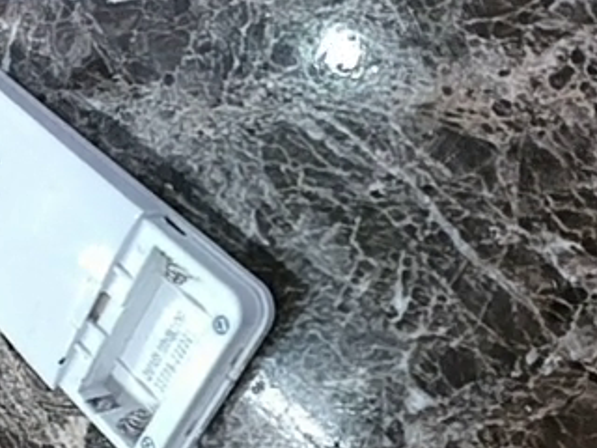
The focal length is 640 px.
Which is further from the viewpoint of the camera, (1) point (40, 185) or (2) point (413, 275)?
(1) point (40, 185)

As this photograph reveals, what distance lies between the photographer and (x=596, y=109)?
0.386 ft

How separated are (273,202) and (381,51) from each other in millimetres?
42

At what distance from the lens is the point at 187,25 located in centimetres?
16.0

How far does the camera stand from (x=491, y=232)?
0.125m

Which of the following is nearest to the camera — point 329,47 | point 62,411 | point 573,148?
point 573,148

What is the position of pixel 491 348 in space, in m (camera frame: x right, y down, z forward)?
(0.039, 0.025, 0.124)

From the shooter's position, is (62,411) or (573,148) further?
(62,411)

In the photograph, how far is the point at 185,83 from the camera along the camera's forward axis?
159mm

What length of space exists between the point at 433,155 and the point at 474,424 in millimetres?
56

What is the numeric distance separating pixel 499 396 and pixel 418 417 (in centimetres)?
1.8

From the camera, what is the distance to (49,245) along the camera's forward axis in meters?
0.152

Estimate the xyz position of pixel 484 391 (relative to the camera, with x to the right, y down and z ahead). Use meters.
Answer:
(0.038, 0.034, 0.124)

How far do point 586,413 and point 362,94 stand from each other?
0.269 feet

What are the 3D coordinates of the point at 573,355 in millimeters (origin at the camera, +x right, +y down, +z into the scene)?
(55, 25, 117)

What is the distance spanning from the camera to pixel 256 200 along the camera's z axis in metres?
0.148

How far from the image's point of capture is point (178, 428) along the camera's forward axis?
13.9 cm

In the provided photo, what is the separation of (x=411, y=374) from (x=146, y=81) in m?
0.100

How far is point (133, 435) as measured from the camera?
0.146 m

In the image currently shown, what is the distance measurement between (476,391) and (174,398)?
0.067 metres

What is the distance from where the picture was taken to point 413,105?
0.438 ft

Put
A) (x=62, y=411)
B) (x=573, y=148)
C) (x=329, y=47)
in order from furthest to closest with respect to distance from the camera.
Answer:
(x=62, y=411)
(x=329, y=47)
(x=573, y=148)
